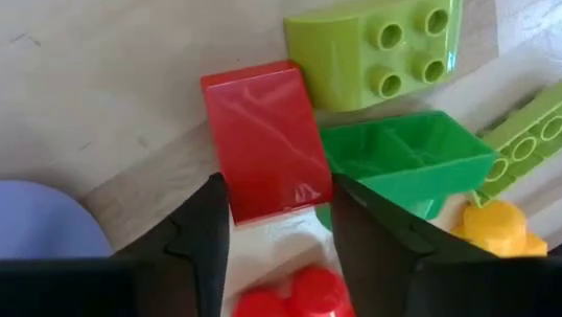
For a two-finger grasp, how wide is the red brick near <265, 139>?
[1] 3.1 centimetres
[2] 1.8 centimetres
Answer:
[1] 3.1 centimetres
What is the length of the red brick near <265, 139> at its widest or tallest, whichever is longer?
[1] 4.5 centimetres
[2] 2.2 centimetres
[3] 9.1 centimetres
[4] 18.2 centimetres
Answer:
[1] 4.5 centimetres
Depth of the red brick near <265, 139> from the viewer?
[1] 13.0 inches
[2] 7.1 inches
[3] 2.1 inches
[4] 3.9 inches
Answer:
[4] 3.9 inches
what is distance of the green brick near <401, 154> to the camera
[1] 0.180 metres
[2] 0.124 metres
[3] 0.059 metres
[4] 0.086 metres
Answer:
[2] 0.124 metres
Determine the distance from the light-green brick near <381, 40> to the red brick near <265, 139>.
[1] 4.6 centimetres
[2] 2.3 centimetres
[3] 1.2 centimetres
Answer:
[1] 4.6 centimetres
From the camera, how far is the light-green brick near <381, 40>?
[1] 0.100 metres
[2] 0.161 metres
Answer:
[1] 0.100 metres
